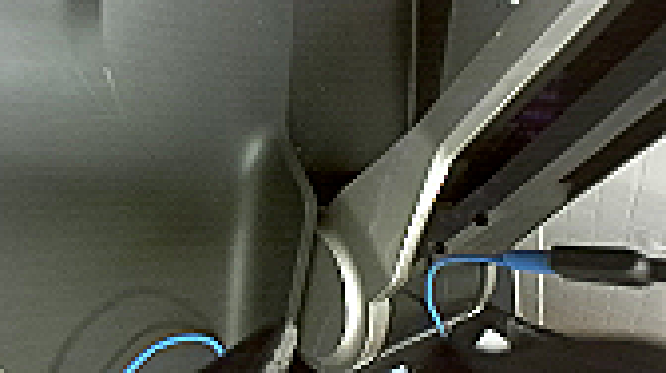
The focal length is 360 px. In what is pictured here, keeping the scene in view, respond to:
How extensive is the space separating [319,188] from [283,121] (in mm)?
85

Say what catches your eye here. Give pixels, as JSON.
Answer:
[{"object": "blue cable", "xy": [434, 291]}]

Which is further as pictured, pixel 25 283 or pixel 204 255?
pixel 204 255

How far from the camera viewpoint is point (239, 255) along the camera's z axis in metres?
0.26

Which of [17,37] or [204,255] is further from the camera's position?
[204,255]

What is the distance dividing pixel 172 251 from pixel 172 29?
0.14m

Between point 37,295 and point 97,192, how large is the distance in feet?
0.20

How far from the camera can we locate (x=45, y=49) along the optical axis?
0.574ft

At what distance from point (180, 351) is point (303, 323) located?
3.47 inches

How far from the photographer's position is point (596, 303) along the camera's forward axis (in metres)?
1.25

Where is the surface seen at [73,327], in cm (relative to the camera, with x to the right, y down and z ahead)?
(-14.6, 7.5, 20.3)

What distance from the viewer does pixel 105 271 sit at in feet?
0.69

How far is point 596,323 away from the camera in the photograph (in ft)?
4.14

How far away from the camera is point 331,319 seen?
24.9 centimetres

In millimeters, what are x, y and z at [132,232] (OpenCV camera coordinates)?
(-119, 22, 217)

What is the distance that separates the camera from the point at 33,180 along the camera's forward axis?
0.593ft

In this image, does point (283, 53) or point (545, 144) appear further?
point (283, 53)

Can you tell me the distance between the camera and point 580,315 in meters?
1.32
